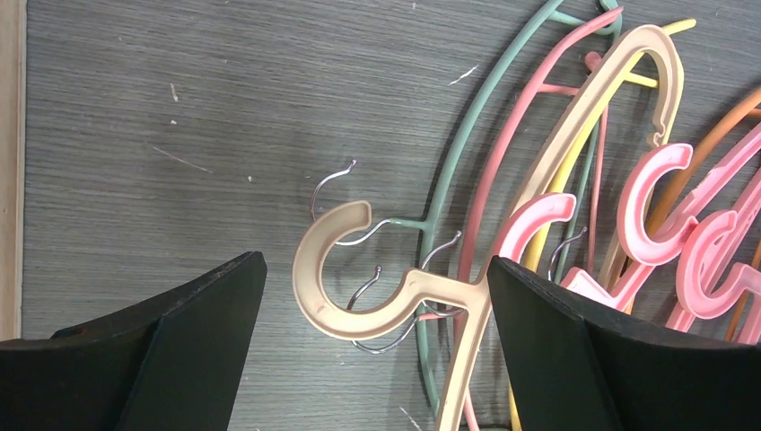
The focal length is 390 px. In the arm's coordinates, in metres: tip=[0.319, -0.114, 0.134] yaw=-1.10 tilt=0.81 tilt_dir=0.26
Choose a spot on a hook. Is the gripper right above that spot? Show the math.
Hook: at (347, 171)
Going straight down, the gripper lands at: (350, 241)
Gap right in the picture ≈ 0.005 m
Gap up in the picture ≈ 0.040 m
Picture right, in the arm's axes = (cos(yaw), sin(yaw)) = (cos(-1.10), sin(-1.10)) = (0.454, -0.891)
Picture up, in the arm's axes = (-sin(yaw), cos(yaw)) = (0.891, 0.454)
Move = gap right × picture right + gap up × picture up = 0.005 × (0.454, -0.891) + 0.040 × (0.891, 0.454) = (0.038, 0.014) m
New position = tip + move = (0.319, -0.114) + (0.038, 0.014) = (0.357, -0.100) m
Length of the move = √(0.038² + 0.014²) = 0.040 m
Lined up (within 0.02 m)? 0.040 ≥ 0.02, so no
